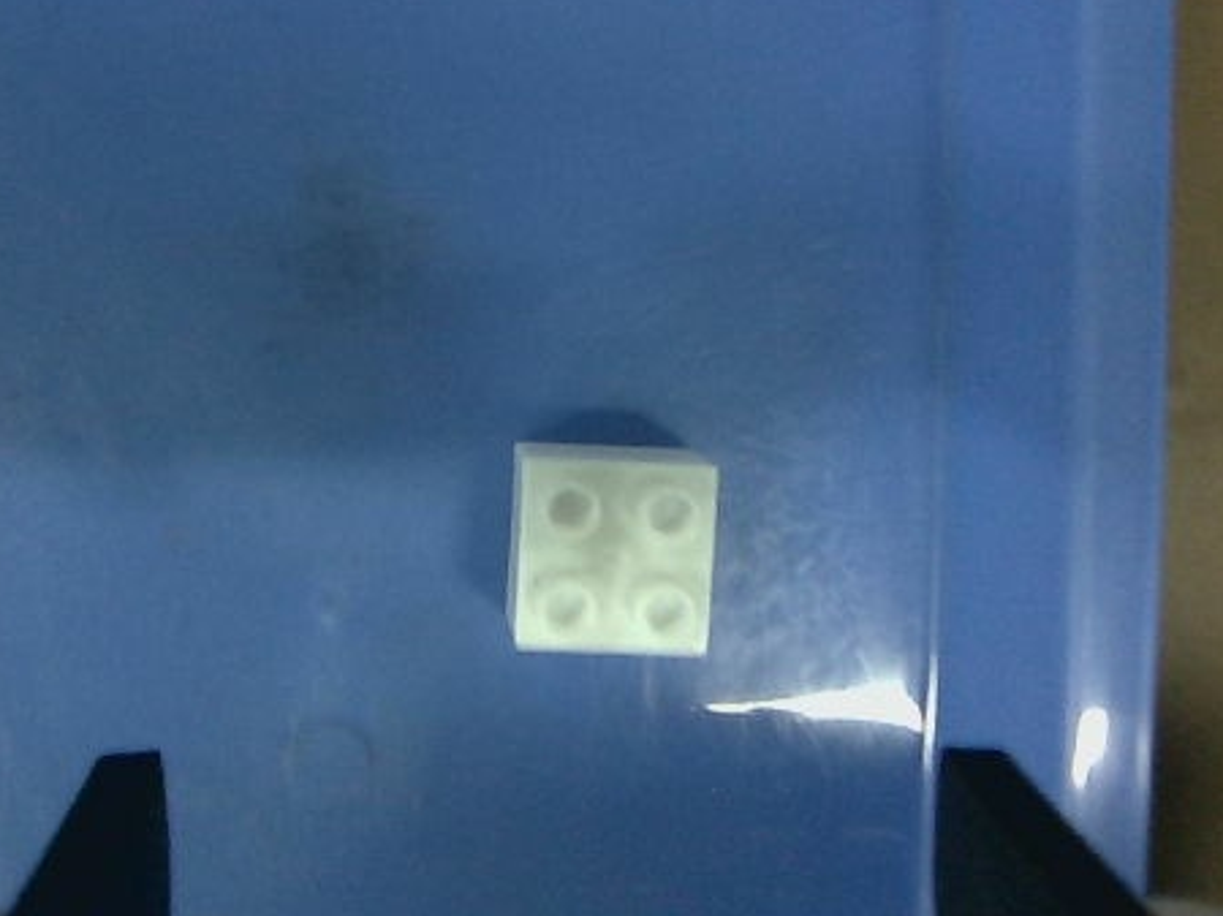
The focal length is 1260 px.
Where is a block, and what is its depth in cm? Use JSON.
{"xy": [610, 520], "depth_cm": 23.4}
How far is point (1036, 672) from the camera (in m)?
0.227
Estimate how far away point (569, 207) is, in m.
0.251
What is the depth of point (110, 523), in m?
0.251
